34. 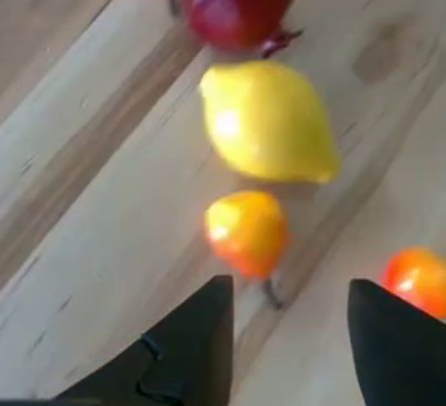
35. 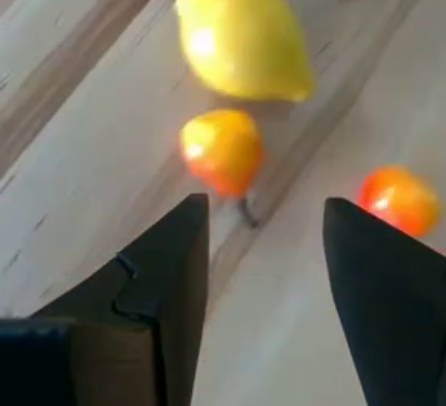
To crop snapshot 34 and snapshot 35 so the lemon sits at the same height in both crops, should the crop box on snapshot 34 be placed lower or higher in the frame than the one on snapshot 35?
lower
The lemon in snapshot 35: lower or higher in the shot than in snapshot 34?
higher
